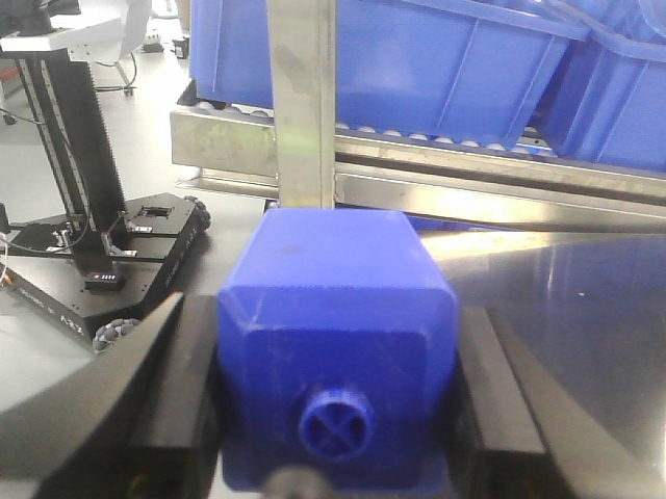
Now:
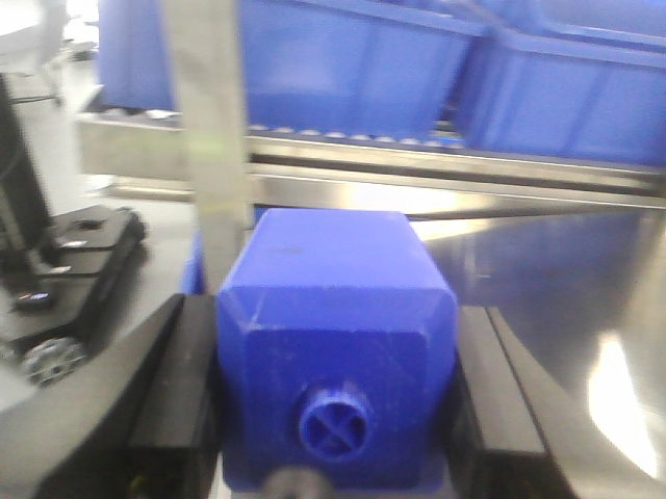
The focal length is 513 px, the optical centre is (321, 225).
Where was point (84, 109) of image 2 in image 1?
[178, 101]
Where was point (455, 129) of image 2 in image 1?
[542, 137]
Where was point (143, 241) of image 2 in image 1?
[205, 230]
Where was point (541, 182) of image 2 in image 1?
[638, 197]
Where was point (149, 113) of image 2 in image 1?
[236, 108]
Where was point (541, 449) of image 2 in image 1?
on the gripper
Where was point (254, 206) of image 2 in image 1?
[335, 205]
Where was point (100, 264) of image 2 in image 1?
[165, 250]
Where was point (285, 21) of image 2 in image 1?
[379, 19]
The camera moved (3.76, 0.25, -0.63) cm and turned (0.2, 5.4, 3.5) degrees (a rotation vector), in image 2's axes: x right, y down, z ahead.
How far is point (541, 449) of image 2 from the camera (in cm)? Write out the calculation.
Same point in image 1: it moves with the camera, so can't triangulate
Estimated depth ≈ 6.9 cm
